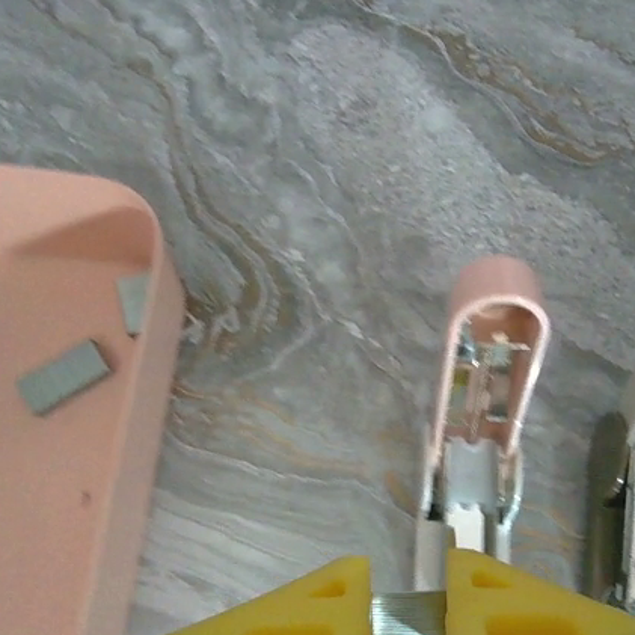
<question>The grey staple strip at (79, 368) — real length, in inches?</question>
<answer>Approximately 1.0 in.</answer>
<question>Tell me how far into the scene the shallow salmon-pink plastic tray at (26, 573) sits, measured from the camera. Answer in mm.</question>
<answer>Maybe 170 mm.</answer>
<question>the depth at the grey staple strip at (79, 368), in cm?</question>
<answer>18.2 cm from the camera.</answer>
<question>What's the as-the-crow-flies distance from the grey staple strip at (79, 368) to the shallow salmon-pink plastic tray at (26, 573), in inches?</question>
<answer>The distance is about 2.4 in.</answer>
